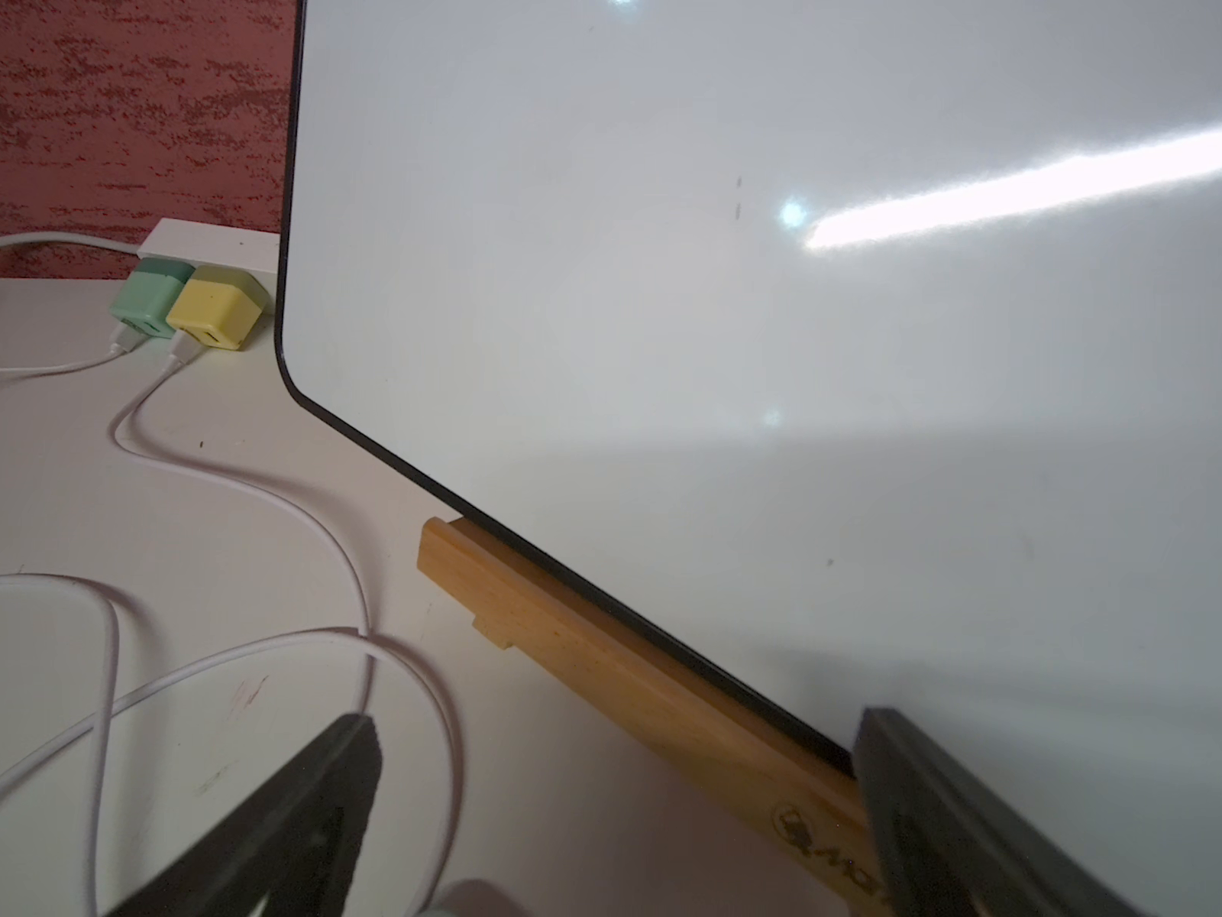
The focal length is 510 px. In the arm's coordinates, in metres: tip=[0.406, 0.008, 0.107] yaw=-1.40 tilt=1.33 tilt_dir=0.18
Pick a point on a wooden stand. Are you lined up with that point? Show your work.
Wooden stand: pixel (744, 762)
Going straight down, the gripper lands at: (616, 886)
Offset right in the picture ≈ 0.032 m
Offset up in the picture ≈ 0.012 m
Picture right, in the arm's axes = (cos(yaw), sin(yaw)) = (cos(-1.40), sin(-1.40)) = (0.170, -0.985)
Picture up, in the arm's axes = (-sin(yaw), cos(yaw)) = (0.985, 0.170)
Move = offset right * picture right + offset up * picture up = 0.032 * (0.170, -0.985) + 0.012 * (0.985, 0.170) = (0.017, -0.029) m
Goal = tip + move = (0.406, 0.008) + (0.017, -0.029) = (0.423, -0.021) m
Distance to move = sqrt(0.017^2 + (-0.029)^2) = 0.034 m
Lined up (within 0.02 m)? 0.034 >= 0.02, so no
